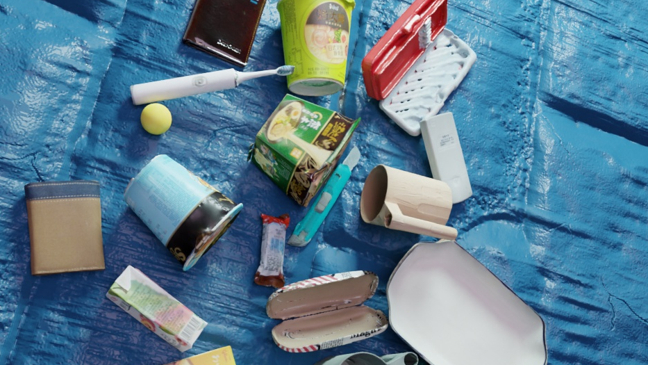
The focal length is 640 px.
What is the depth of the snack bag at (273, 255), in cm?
86.1
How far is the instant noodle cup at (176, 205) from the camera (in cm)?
80.0
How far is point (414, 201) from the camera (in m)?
0.845
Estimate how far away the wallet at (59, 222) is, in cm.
78.6
